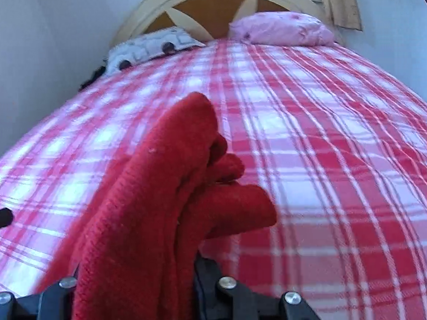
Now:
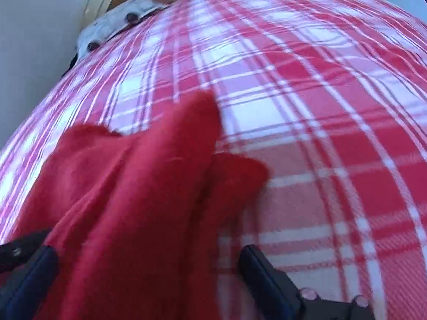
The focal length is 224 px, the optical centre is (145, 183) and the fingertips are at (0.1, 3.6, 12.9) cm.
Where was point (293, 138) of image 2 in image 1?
[325, 220]
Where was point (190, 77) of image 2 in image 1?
[242, 140]
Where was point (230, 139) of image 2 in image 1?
[280, 212]
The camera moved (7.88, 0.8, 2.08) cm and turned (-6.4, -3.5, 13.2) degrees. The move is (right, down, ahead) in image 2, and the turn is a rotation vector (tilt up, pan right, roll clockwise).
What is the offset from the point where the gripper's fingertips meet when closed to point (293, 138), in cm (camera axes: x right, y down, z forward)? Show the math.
In image 1: (325, 220)
Lens distortion: too large to triangulate
Depth by eye ≈ 12.3 cm
Right of the camera ≈ 9.9 cm
Down from the camera ≈ -3.0 cm
From the fingertips = (right, down, depth) - fingertips = (9.9, -3.0, 12.3) - (0.1, 3.6, 12.9) = (9.8, -6.6, -0.6) cm
Between the fingers? no
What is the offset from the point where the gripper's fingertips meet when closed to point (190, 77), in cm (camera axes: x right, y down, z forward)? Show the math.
In image 1: (242, 140)
Lens distortion: too large to triangulate
Depth by eye ≈ 25.8 cm
Right of the camera ≈ 5.8 cm
Down from the camera ≈ -13.4 cm
From the fingertips = (right, down, depth) - fingertips = (5.8, -13.4, 25.8) - (0.1, 3.6, 12.9) = (5.7, -17.0, 12.9) cm
Between the fingers? no
